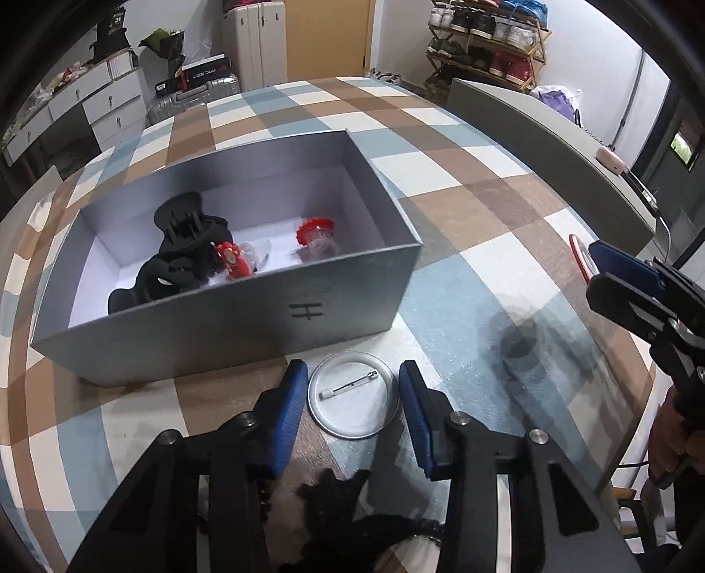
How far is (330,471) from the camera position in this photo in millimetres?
103

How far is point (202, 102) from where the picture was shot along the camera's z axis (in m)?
0.86

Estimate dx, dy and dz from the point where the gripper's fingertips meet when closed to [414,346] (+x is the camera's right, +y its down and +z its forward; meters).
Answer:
(0.032, -0.011, 0.006)

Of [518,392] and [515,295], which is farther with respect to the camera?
[515,295]

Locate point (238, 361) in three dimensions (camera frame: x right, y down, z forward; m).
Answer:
(-0.056, 0.029, 0.121)

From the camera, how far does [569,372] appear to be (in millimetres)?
130

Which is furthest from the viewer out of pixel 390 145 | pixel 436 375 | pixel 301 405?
pixel 390 145

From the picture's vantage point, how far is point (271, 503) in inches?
3.65

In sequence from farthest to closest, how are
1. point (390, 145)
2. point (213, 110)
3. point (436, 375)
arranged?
point (213, 110) > point (390, 145) > point (436, 375)

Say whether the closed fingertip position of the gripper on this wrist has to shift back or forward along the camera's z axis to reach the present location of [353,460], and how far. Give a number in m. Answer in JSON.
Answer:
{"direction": "back", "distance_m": 0.024}

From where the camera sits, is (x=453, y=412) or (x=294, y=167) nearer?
(x=453, y=412)

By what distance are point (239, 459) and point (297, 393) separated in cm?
4.2

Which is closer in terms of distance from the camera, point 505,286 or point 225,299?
point 225,299

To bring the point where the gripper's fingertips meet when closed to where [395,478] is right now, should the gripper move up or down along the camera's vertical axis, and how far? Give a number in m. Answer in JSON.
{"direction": "down", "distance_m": 0.045}

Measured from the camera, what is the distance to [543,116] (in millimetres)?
307

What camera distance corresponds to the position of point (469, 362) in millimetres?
133

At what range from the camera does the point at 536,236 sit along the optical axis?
0.19 m

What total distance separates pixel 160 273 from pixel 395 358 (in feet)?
0.40

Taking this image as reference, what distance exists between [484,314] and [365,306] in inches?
3.26

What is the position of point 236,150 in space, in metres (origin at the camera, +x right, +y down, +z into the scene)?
(-0.063, -0.082, 0.121)

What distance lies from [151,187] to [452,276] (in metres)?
0.19

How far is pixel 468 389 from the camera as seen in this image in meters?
0.13

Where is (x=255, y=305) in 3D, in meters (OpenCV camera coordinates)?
(-0.033, 0.001, 0.087)

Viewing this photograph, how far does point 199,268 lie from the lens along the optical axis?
0.13 metres

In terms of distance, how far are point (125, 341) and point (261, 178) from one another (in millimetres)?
114

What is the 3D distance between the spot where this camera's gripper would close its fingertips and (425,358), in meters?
0.04

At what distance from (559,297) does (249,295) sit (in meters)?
0.20
